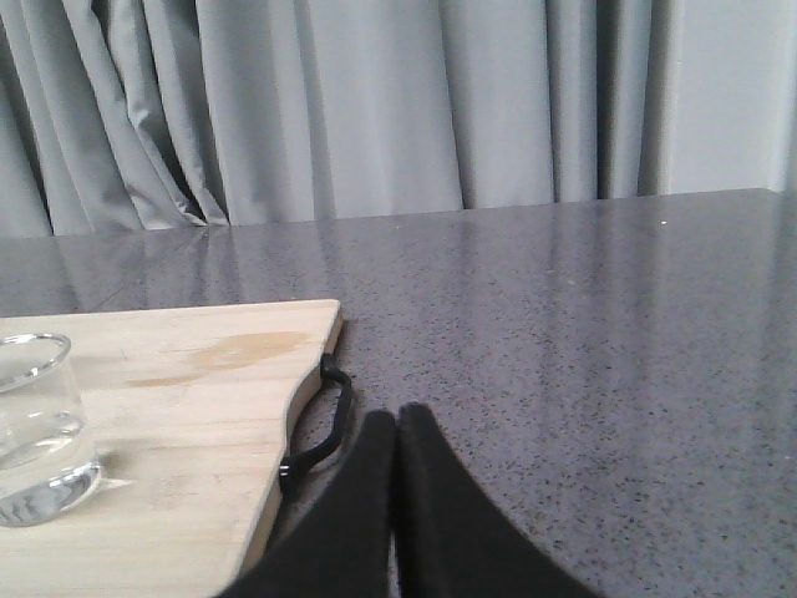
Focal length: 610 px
(1) What is the lateral distance, with direction, from the gripper tips to the black handle located at (344, 409)?
Solution: left 0.028 m
(2) Is the gripper going to be short of the black handle located at (344, 409) even after moving 0.072 m in the direction it points?
Solution: yes
